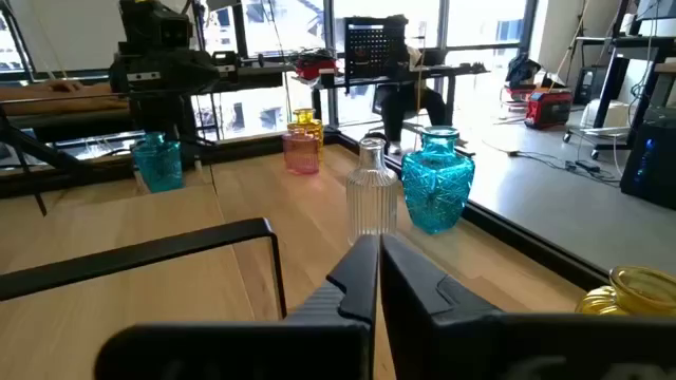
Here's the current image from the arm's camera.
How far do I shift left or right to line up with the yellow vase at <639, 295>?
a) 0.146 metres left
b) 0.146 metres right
b)
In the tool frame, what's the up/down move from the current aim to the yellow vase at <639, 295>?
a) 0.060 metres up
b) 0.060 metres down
b)
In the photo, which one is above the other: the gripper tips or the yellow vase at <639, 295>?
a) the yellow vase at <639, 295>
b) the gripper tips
b)
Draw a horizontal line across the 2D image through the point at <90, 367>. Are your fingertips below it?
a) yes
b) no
b)
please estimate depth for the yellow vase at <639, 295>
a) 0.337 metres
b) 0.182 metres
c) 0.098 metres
b)
